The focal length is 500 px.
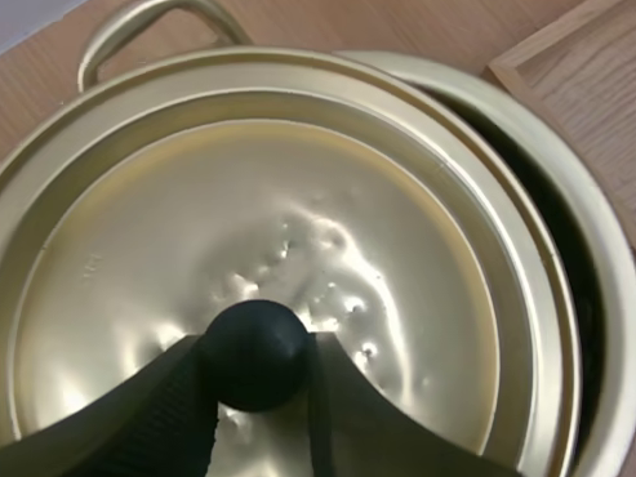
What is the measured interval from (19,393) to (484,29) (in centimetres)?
23.5

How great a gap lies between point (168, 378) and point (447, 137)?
0.095 metres

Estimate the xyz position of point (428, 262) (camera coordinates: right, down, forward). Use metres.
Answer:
(0.030, 0.007, 0.138)

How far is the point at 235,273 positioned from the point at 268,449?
4.8 centimetres

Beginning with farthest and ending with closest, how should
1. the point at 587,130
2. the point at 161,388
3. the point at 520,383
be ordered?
the point at 587,130 → the point at 520,383 → the point at 161,388

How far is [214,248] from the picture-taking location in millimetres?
141

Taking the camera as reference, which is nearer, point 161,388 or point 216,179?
point 161,388

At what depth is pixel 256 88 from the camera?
14.3 centimetres

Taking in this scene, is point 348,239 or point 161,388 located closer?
point 161,388

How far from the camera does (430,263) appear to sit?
5.42 inches

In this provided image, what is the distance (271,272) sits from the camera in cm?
14.0

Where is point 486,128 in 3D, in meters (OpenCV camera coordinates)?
(0.050, -0.033, 0.148)

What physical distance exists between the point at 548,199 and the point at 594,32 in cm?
12.3

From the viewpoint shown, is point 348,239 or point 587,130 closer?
point 348,239

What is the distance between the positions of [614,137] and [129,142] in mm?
193

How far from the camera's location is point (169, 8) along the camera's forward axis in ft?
0.480

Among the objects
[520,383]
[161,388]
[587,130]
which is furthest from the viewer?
[587,130]

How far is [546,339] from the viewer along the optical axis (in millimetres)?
133

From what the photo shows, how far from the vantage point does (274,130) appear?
0.475ft

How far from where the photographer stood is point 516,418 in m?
0.132

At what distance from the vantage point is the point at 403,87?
141mm

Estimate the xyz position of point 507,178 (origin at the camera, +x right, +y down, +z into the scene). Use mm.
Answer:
(53, -17, 139)

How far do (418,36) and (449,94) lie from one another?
104 millimetres
